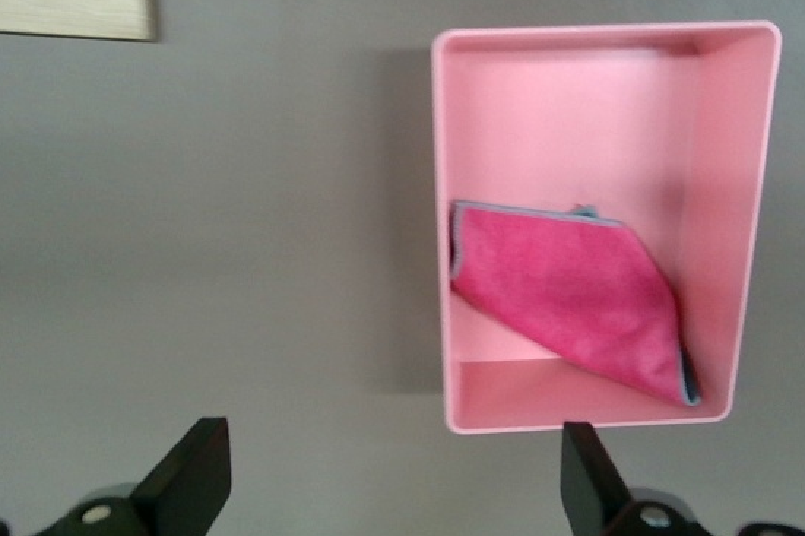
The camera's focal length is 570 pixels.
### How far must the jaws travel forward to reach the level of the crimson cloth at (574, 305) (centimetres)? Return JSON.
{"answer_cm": 36.6}

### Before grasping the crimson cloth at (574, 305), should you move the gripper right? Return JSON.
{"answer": true}

